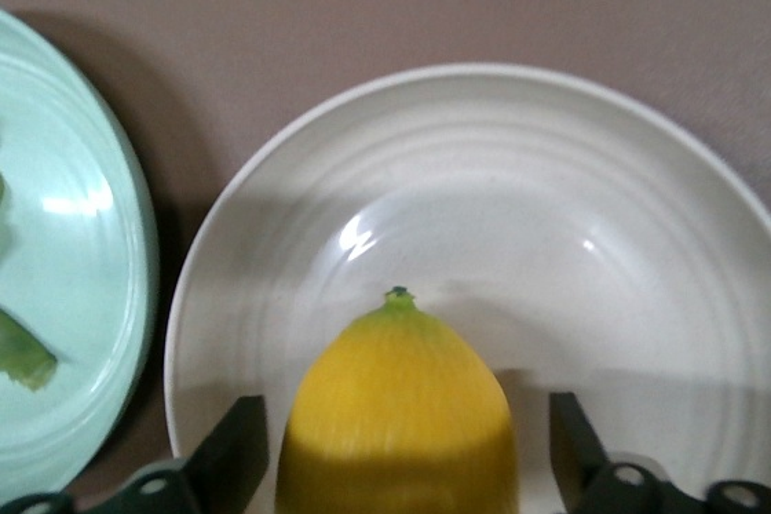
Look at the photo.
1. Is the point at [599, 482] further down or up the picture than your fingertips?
In the picture, the point at [599, 482] appears further down.
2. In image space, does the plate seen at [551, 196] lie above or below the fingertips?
The plate seen at [551, 196] appears above the fingertips in the camera image.
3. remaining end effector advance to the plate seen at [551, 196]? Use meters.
Around 0.011 meters to go.
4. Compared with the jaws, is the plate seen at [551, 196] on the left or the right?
It's right for the plate seen at [551, 196].
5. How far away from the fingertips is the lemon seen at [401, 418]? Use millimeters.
That's about 41 millimeters.
